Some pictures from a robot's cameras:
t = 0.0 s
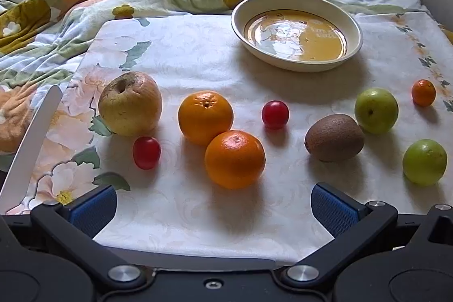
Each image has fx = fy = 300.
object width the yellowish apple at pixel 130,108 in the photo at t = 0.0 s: 6.9 cm.
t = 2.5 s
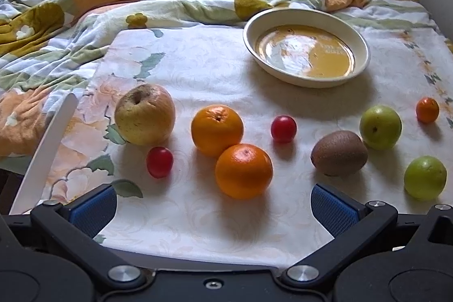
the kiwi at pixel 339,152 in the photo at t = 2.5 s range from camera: 29.6 cm.
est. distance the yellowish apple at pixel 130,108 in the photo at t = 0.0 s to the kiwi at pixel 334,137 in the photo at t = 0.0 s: 20.7 cm.
